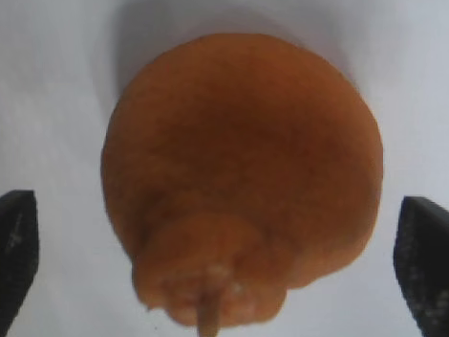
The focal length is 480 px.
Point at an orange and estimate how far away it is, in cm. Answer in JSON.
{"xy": [244, 148], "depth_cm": 12.2}
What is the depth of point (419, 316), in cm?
10.8
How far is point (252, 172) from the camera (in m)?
0.119
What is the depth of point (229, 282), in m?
0.106
